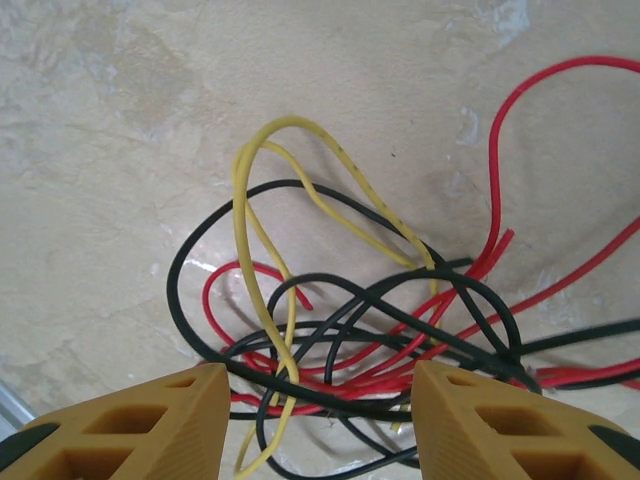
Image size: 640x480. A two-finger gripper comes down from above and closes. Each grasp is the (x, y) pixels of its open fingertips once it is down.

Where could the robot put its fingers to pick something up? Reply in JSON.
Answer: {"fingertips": [[271, 193], [320, 116]]}

